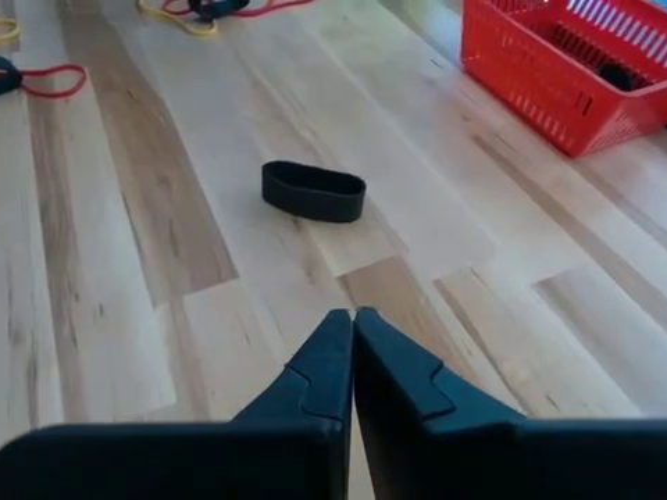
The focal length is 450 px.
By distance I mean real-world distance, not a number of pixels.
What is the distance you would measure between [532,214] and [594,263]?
41 mm

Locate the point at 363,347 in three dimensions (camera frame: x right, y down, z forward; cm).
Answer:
(0.5, 1.8, 8.2)

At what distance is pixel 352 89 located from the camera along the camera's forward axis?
33.3 centimetres

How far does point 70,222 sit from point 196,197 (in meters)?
0.068

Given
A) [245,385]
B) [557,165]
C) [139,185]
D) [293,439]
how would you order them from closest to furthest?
[293,439] → [245,385] → [139,185] → [557,165]

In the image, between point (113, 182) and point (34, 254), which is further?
point (113, 182)

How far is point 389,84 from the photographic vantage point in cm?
34.1

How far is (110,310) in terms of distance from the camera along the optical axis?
206mm

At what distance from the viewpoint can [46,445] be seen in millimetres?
32

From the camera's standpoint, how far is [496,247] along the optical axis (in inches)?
9.77

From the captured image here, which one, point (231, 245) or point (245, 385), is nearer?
point (245, 385)

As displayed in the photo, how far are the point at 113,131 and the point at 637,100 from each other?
31.3 cm

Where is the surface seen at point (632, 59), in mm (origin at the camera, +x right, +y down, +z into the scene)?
(216, -138, 333)

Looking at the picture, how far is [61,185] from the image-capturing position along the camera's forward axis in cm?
25.3

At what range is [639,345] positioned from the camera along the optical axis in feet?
0.714

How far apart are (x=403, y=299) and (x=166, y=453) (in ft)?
0.643

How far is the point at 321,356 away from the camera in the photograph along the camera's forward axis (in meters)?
0.076

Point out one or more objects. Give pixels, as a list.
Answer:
- red basket [589,70]
- lone black band [314,193]
